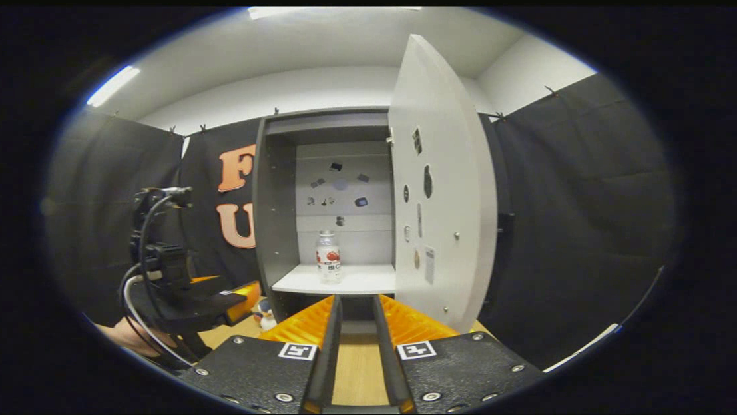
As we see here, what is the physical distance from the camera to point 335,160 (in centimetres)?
74.8

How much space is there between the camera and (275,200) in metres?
0.613

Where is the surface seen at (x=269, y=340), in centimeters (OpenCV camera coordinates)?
(-4.2, 6.5, 6.7)

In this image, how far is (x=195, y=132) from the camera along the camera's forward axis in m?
0.829

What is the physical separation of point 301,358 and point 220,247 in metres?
1.087

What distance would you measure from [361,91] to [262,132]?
1.125 m

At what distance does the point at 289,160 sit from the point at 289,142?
7.6 centimetres

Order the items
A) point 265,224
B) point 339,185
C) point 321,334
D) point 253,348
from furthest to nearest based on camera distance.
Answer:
1. point 339,185
2. point 265,224
3. point 321,334
4. point 253,348

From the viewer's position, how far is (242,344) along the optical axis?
6.0 centimetres

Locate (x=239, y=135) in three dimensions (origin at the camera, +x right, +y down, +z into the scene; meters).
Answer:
(-0.677, -0.446, 0.914)

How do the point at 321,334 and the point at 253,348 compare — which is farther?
the point at 321,334

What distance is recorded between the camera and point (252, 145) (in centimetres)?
89.3

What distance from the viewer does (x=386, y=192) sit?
2.497ft

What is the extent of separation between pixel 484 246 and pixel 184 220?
120.3cm

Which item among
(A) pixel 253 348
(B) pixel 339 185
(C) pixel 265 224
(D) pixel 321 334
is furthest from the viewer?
(B) pixel 339 185

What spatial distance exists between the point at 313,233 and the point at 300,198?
15.7 cm

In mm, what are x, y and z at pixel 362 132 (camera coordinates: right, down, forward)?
(-15, -252, 590)

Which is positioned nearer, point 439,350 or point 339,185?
point 439,350

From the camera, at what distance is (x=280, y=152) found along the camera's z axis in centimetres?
62.6

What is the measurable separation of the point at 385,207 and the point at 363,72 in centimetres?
134.2

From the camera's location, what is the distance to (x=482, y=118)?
2.784 feet

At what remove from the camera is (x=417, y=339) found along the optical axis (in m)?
0.081

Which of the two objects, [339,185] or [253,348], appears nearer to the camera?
[253,348]
